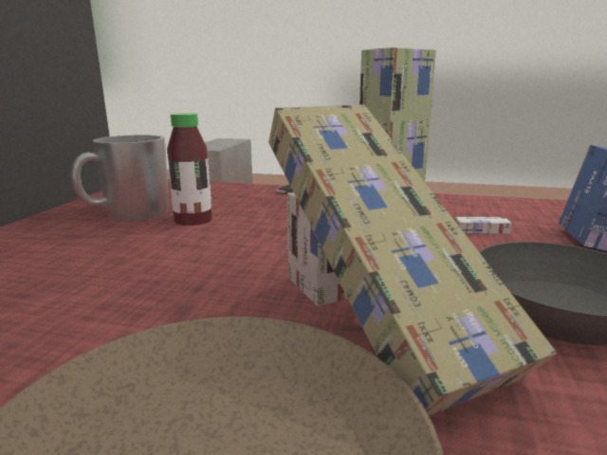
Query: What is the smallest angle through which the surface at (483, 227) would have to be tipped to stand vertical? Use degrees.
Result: 0
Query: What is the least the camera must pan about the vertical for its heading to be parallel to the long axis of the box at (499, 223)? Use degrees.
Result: 86
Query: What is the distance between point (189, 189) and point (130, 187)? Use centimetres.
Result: 7.5
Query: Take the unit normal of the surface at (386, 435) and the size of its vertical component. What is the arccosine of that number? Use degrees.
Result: 36
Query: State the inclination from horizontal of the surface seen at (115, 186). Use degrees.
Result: 87
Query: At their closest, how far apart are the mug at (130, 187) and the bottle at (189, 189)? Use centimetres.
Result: 2.1
